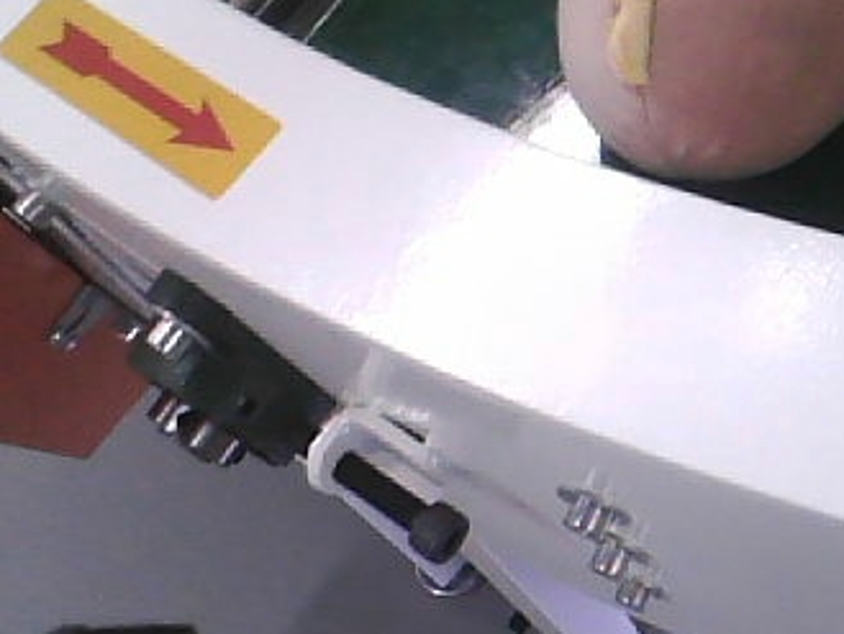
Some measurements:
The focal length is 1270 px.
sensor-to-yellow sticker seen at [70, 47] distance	32.8 cm
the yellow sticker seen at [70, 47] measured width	2.4 cm
